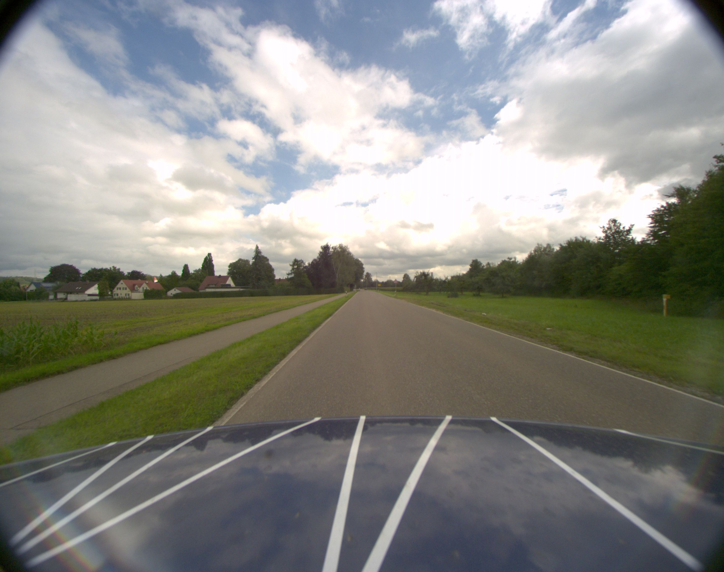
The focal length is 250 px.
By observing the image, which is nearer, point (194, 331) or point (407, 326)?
point (407, 326)

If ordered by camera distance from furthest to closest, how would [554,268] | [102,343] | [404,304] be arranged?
[554,268], [404,304], [102,343]

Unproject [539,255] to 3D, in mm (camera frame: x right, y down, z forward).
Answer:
(38731, -7371, 55852)

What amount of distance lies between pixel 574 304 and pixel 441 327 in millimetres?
25695

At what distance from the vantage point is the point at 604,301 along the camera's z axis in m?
32.0

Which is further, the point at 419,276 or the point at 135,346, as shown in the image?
the point at 419,276

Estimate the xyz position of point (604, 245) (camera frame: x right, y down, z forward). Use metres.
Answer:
(36.14, -6.53, 38.14)

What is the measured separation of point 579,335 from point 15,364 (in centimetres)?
1696

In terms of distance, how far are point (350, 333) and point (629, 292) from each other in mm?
35974

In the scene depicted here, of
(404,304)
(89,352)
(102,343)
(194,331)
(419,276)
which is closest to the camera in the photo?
(89,352)

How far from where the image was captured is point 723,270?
13495mm

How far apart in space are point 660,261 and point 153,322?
139ft

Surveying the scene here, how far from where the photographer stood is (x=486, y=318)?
45.6 ft

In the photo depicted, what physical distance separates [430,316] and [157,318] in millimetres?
24464

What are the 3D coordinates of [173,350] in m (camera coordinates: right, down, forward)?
(-6.73, 2.17, 9.01)

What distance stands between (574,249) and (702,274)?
37142 mm

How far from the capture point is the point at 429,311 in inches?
667

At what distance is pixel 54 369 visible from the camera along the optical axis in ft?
21.5

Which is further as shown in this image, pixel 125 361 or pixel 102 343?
pixel 102 343

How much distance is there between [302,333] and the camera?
8.69 metres

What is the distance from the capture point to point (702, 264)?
16.0 m

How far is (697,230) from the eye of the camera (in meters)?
14.0

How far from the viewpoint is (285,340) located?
7.97 metres
